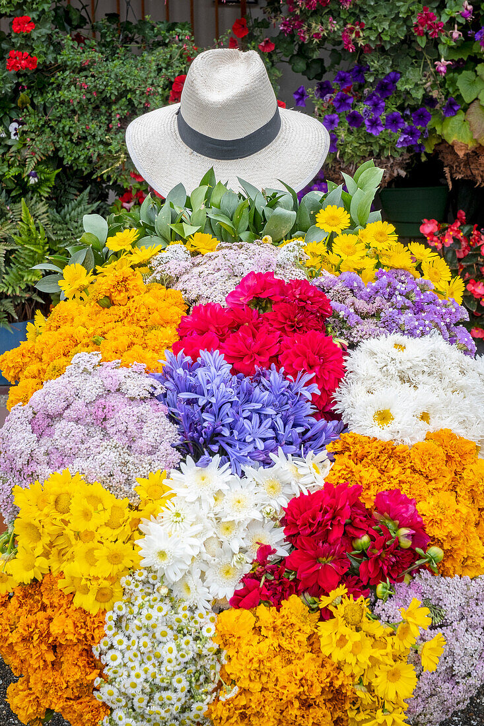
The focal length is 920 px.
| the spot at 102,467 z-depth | 98 centimeters. |
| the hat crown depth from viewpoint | 147 centimeters. |
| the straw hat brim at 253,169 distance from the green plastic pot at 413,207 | 75 centimeters. |
